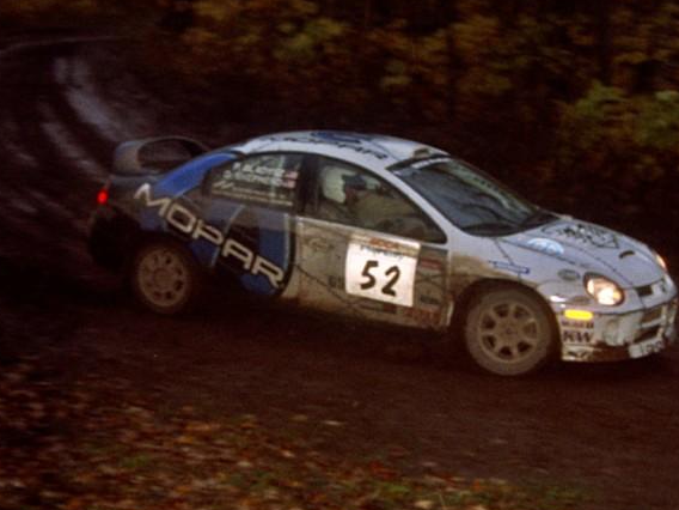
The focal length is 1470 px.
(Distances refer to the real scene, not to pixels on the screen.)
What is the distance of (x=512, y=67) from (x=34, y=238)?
6711 millimetres

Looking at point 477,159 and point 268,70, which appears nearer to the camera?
point 477,159

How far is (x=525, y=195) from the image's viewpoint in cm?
1741

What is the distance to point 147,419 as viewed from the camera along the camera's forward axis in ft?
32.8

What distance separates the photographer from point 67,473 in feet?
28.9

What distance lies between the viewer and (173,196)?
12.4 meters

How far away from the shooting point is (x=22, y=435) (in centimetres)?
948

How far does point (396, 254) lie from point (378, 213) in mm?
382

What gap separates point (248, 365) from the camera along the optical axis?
451 inches

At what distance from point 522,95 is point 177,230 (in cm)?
747

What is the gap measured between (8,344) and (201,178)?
6.86 ft

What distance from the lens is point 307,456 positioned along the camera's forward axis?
9.28 meters

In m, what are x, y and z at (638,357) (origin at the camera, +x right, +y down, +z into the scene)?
(2.27, 0.77, 11.12)

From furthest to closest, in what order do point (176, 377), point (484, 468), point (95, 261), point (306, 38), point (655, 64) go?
point (306, 38) → point (655, 64) → point (95, 261) → point (176, 377) → point (484, 468)

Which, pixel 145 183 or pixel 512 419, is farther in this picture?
pixel 145 183

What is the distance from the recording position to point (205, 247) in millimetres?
12178

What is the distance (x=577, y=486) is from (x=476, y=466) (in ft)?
2.27

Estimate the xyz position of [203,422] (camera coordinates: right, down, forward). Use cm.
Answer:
(-92, 114, 999)

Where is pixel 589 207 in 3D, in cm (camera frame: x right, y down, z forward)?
(288, -54, 1686)

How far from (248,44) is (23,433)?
14.7m

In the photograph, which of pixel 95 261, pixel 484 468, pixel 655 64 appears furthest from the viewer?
pixel 655 64

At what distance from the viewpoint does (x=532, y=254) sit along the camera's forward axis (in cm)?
1096
